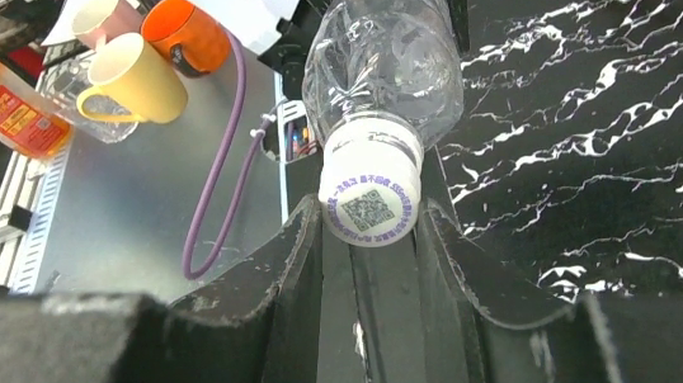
**Scanning the picture right to left like Arabic text, which would you reach first, the bottle at <382, 84> or the cream ceramic mug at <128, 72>?**
the bottle

**With y growing downward, would a filter keeping objects whose y is greater than the y of the white cap at <375, 154> keep the cream ceramic mug?**
no

**As the camera sees it, on which side, left or right, is the cream ceramic mug free to be touched without a sideways swipe also catching the white cap at <375, 154>?**
left

**If a gripper carried one of them right in front of its camera, which would leave less of the scene visible, the white cap at <375, 154> or the cream ceramic mug?**
the cream ceramic mug

**Answer true or false: the white cap at <375, 154> would be the longer one if set beside the cream ceramic mug.**
false

